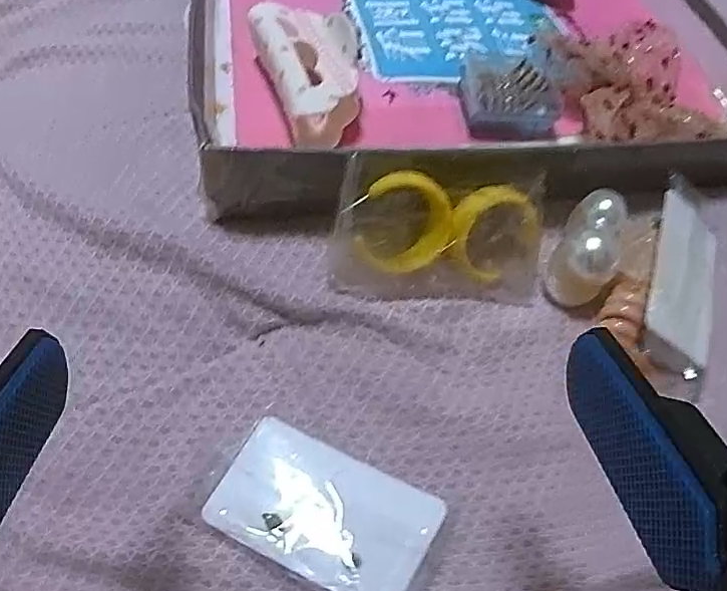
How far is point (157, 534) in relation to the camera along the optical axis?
17.3cm

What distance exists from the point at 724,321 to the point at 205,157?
225 mm

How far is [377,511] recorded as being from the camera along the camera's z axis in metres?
0.179

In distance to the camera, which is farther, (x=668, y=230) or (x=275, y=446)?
(x=668, y=230)

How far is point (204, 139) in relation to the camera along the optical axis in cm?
19.8

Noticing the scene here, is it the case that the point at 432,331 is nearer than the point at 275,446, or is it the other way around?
the point at 275,446

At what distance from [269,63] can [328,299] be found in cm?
10.7

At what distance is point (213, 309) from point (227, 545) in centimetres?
8.2

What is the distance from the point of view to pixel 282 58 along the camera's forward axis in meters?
0.240

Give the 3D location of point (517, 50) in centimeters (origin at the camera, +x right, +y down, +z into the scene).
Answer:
(8.5, -12.7, 30.3)

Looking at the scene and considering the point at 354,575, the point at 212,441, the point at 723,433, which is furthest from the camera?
the point at 723,433

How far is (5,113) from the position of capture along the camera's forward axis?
239mm

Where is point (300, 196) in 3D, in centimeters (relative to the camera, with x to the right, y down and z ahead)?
(-2.3, -3.6, 22.3)

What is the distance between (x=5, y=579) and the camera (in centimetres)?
15.9

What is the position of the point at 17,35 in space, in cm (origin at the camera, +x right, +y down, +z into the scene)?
(-18.0, -12.9, 26.3)

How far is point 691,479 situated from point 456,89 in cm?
24.1

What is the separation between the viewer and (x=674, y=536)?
76 mm

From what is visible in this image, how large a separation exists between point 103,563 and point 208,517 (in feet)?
0.120

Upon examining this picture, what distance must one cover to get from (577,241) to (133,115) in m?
0.191

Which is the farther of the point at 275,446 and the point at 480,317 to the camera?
the point at 480,317

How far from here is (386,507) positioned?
18.0 cm

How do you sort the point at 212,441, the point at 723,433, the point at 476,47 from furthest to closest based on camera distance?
the point at 476,47 → the point at 723,433 → the point at 212,441

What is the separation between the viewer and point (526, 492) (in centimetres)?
19.5
